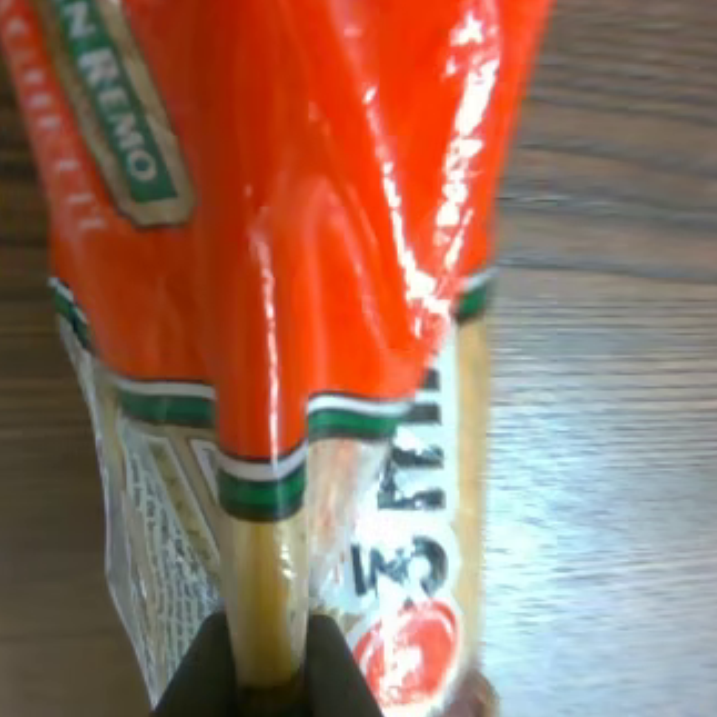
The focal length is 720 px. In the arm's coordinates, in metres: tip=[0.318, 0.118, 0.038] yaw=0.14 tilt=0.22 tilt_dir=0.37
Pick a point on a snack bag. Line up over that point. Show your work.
Snack bag: pixel (280, 447)
Going straight down, the gripper lands at: (213, 483)
Offset right in the picture ≈ 0.001 m
Offset up in the picture ≈ 0.034 m
Picture right, in the arm's axes = (cos(yaw), sin(yaw)) = (cos(0.14), sin(0.14)) = (0.990, 0.140)
Picture up, in the arm's axes = (-sin(yaw), cos(yaw)) = (-0.140, 0.990)
Move = offset right × picture right + offset up × picture up = 0.001 × (0.990, 0.140) + 0.034 × (-0.140, 0.990) = (-0.004, 0.034) m
New position = tip + move = (0.318, 0.118) + (-0.004, 0.034) = (0.314, 0.152) m
Length of the move = √((-0.004)² + 0.034²) = 0.034 m
Lined up to begin with (within 0.02 m)? 0.034 ≥ 0.02, so no
